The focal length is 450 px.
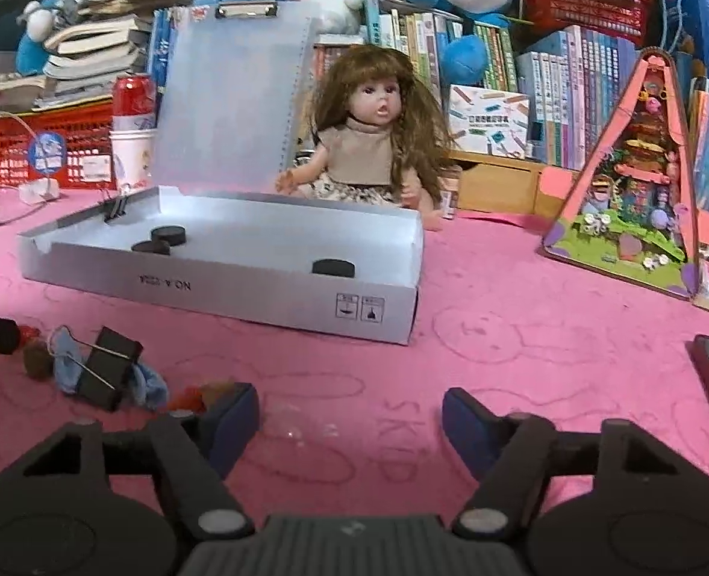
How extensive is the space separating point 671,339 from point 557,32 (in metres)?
0.511

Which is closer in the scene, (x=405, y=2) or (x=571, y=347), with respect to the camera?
(x=571, y=347)

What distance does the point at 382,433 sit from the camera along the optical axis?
0.607 ft

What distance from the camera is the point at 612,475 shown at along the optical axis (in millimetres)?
63

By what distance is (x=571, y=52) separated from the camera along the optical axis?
0.553 m

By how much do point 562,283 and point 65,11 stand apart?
958 mm

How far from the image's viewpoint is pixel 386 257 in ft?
1.318

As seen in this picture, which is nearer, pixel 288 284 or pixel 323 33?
pixel 288 284

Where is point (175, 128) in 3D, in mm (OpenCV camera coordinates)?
(-263, -234, 594)

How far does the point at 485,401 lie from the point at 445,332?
0.074 m

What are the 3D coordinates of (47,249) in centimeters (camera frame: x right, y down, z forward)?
(-22.1, -2.7, 26.9)

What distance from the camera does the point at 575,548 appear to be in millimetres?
47

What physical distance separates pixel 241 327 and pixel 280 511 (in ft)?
0.448

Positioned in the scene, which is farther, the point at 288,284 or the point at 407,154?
the point at 407,154

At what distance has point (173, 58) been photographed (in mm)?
590

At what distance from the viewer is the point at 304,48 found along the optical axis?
0.563m

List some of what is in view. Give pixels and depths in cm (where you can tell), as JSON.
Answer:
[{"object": "black binder clip", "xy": [106, 365], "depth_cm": 17.5}, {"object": "small clear scrap", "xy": [299, 425]}]

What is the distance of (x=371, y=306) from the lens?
248 mm
